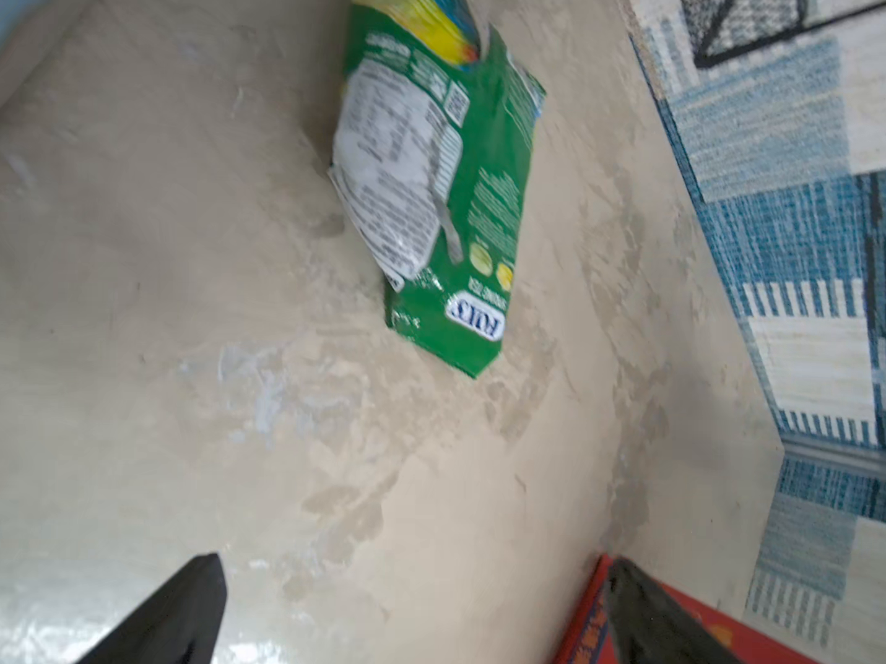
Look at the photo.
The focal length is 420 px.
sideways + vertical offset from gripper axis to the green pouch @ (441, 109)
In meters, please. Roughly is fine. 0.01 metres to the right / 0.09 metres up
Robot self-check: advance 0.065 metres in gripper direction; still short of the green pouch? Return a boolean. true
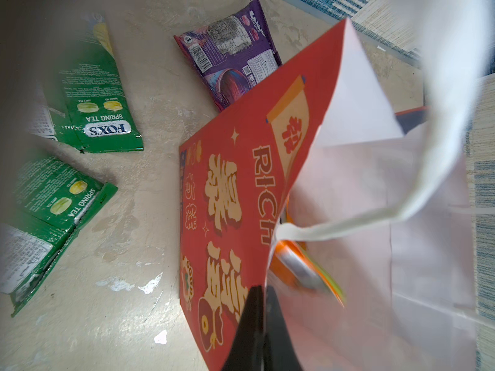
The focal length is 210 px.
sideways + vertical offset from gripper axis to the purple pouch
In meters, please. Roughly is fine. 0.04 metres to the left / 0.11 metres up
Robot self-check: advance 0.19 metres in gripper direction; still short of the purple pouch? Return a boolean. true
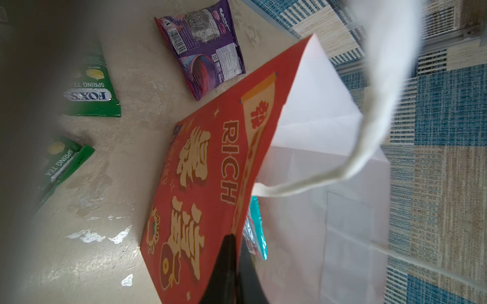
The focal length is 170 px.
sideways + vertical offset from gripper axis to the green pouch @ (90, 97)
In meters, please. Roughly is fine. 0.18 metres to the left / 0.04 metres up
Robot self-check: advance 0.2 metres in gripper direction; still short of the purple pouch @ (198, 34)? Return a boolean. true
